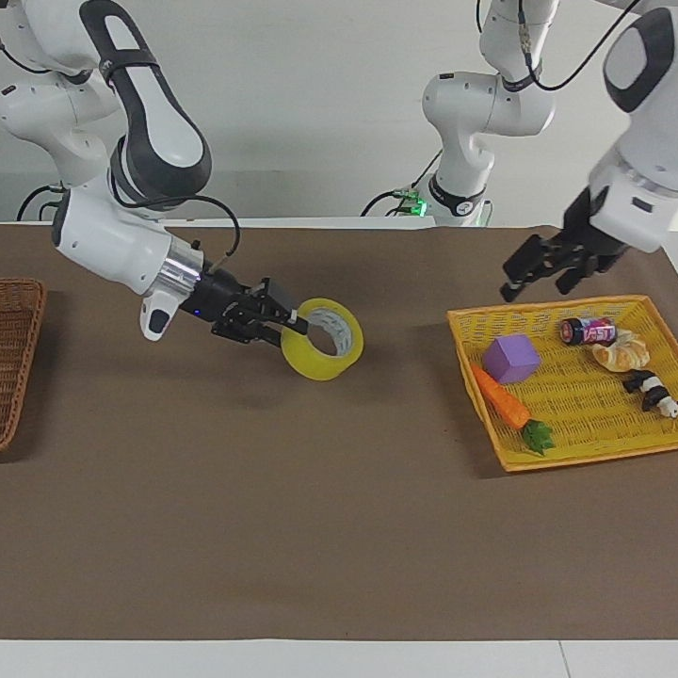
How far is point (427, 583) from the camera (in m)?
0.83
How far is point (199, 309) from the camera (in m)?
0.75
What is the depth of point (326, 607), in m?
0.81
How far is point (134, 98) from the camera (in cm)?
64.7
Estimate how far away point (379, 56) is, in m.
1.59
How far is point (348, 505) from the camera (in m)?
0.90
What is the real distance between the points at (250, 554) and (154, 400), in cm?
30.6
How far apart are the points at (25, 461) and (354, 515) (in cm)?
52.5
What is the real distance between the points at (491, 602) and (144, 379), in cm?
64.3
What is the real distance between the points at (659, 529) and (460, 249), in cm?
61.3
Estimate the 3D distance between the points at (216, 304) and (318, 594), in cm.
43.5
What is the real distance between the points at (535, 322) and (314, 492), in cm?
52.7
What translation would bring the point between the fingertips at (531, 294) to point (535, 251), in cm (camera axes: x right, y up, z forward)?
-4.1, 3.9, -9.9
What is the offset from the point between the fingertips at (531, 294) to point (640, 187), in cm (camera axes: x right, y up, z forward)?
1.9, 8.7, -18.8
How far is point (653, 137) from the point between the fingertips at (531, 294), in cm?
24.6
